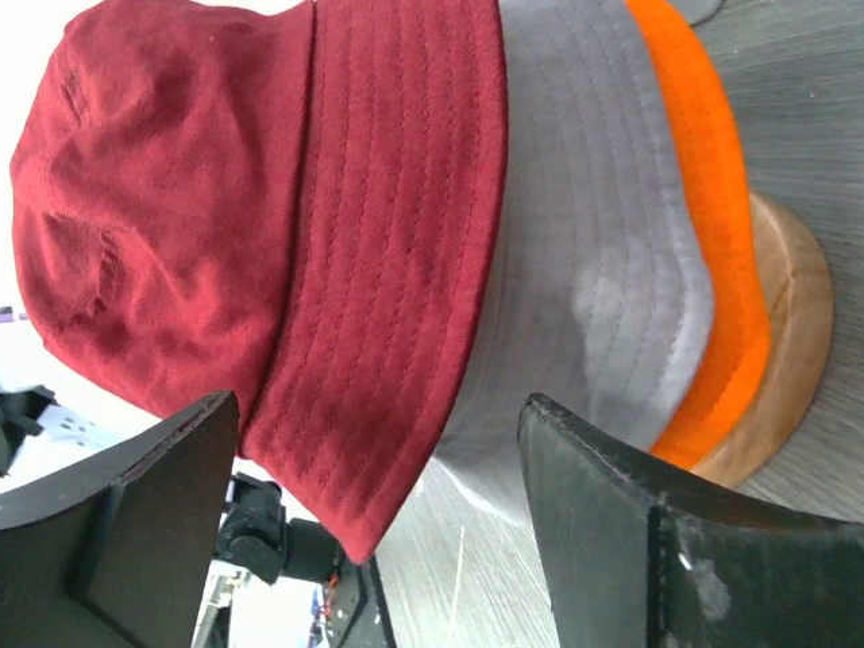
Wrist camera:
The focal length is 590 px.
Scanning the photo from top to bottom, which of the dark red hat or the orange brim @ (728, 378) would you reach first?
=> The dark red hat
In top-left-origin pixel coordinates, is the y of the dark red hat minus the y of the grey brim @ (597, 316) negative or positive?
=> Negative
If the box drawn around the orange brim @ (728, 378) is expanded until it covers the dark red hat too, which vertical edge of the box stays where it was, the right or left one?
=> Right
Suppose this photo were printed on window glass so it reads correctly from indoors. Seen from indoors, is the dark red hat to the left or right of the orange brim @ (728, 378)?
=> Left
